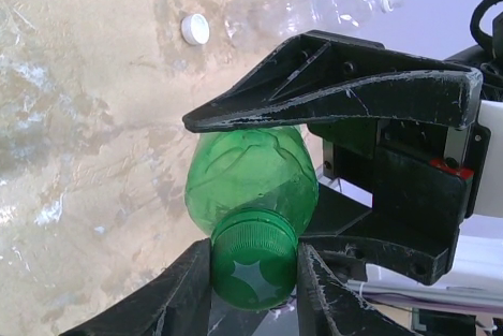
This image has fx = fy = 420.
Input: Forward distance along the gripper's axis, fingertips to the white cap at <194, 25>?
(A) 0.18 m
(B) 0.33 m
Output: B
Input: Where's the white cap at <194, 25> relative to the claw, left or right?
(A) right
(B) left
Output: B
